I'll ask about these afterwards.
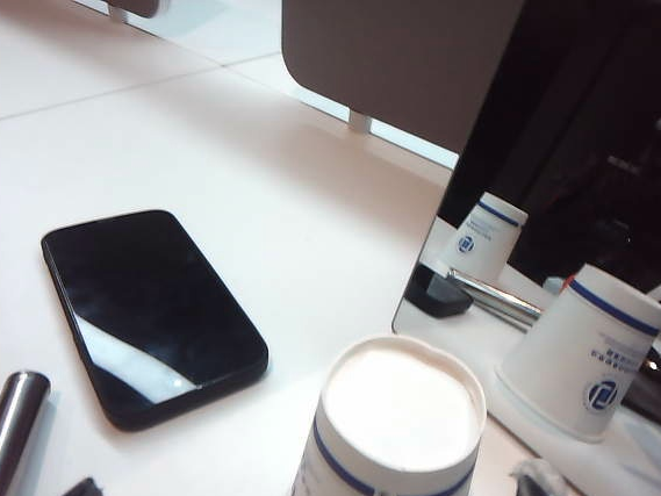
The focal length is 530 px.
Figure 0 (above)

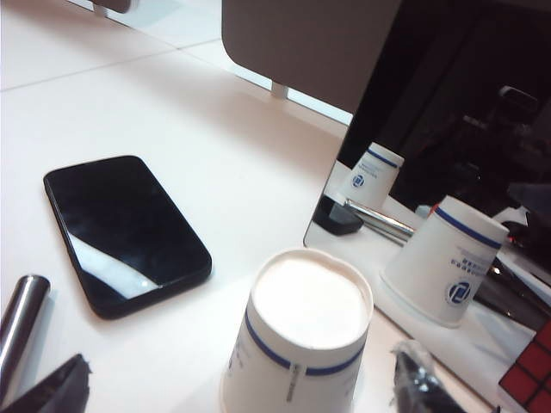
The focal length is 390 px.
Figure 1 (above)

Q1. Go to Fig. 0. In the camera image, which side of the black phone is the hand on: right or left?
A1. Right.

